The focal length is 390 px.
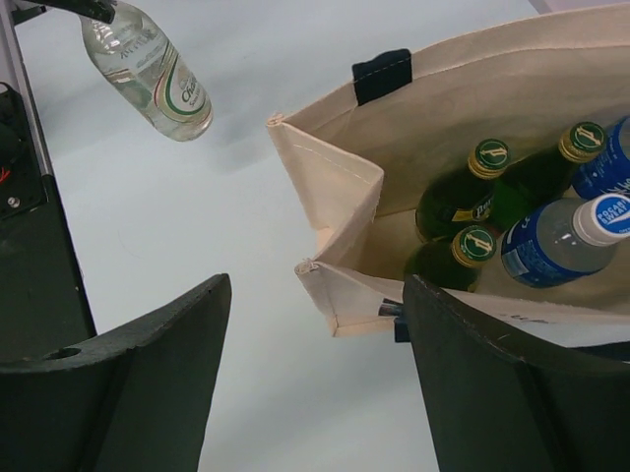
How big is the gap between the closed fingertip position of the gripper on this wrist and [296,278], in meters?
0.310

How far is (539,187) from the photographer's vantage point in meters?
0.321

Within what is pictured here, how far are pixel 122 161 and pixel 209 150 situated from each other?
0.404ft

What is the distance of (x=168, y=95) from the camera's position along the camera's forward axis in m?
0.358

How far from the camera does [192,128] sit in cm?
40.4

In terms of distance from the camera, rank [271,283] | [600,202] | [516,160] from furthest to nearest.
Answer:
[271,283] → [516,160] → [600,202]

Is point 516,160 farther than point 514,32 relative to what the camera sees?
Yes

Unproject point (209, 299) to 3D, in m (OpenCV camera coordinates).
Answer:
(-0.035, 0.020, 0.123)

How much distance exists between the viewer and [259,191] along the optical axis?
1.611ft

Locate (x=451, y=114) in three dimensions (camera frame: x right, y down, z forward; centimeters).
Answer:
(10.4, -9.7, 30.2)

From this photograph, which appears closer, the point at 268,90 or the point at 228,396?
the point at 228,396

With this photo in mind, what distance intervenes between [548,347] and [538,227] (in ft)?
0.772

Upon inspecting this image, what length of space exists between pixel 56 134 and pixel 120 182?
13.7cm

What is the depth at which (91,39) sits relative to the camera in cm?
30.8

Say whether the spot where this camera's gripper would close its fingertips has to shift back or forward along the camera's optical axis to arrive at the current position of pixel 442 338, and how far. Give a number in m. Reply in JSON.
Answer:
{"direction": "back", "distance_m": 0.044}

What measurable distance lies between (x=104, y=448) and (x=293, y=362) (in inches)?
14.85

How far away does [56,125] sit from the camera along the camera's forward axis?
551 mm

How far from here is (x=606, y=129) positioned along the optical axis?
32.1cm

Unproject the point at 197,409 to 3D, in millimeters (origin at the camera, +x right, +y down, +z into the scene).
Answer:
(-36, 50, 111)

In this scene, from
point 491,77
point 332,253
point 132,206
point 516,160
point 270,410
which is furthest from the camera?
point 132,206

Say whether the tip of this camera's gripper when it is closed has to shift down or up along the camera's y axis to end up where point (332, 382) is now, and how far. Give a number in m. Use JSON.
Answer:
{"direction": "down", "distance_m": 0.141}

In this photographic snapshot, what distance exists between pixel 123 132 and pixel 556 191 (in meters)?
0.532

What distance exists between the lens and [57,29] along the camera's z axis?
1.969 feet

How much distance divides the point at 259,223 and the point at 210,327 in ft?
1.183

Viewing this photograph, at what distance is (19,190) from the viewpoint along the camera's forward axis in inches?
20.31

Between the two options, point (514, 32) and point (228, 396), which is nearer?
point (514, 32)

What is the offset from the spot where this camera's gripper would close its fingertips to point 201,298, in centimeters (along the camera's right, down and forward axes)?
(-3.4, 0.1, -3.4)
